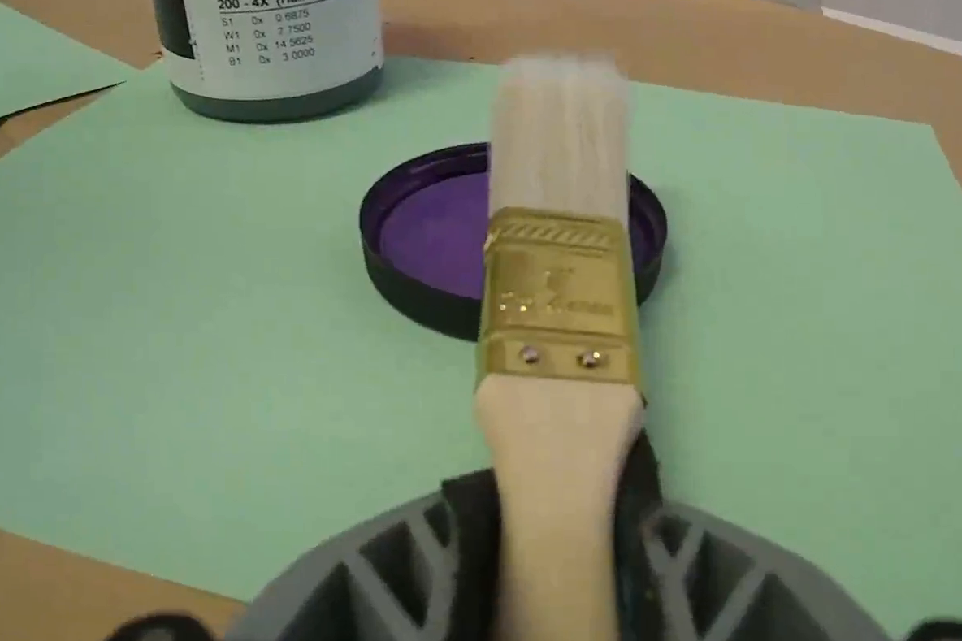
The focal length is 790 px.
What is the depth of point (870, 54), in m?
0.328
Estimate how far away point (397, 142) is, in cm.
23.7
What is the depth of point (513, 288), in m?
0.136
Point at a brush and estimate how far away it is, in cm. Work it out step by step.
Pixel: (559, 374)
Edges: (479, 426), (640, 426)
Apparent size = 640 - 479 = 161 px
Physical size ~ 2.5 cm
Depth = focal length * physical size / apparent size = 790 * 2.5 / 161 = 12.3 cm
